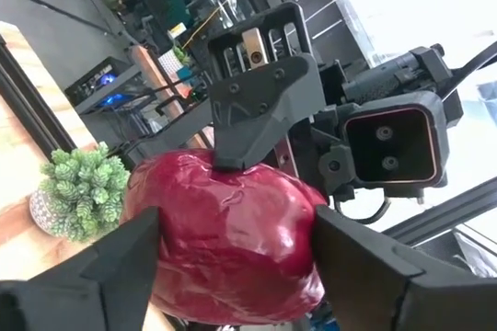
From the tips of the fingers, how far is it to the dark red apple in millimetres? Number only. 23
